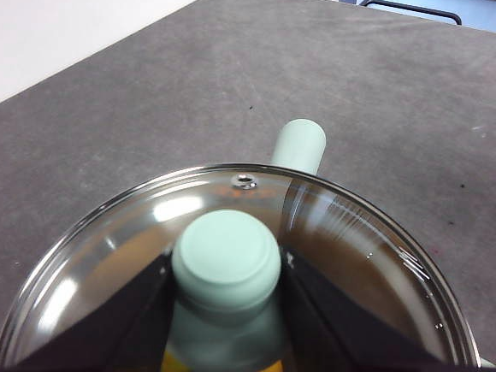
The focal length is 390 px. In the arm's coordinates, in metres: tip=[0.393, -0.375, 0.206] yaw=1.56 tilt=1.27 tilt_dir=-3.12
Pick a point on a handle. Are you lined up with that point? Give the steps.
Handle: at (301, 141)
Where the gripper would land if lowered vertically: (231, 260)
Gap right in the image ≈ 0.040 m
Gap up in the image ≈ 0.116 m
Image right, in the arm's axes = (cos(yaw), sin(yaw)) = (cos(1.56), sin(1.56)) = (0.011, 1.000)
Image up, in the arm's axes = (-sin(yaw), cos(yaw)) = (-1.000, 0.011)
Move = gap right * image right + gap up * image up = 0.040 * (0.011, 1.000) + 0.116 * (-1.000, 0.011) = (-0.116, 0.041) m
Goal = tip + move = (0.393, -0.375) + (-0.116, 0.041) = (0.277, -0.334) m
Distance to move = sqrt((-0.116)^2 + 0.041^2) = 0.123 m
Lined up (within 0.02 m)? 0.123 >= 0.02, so no
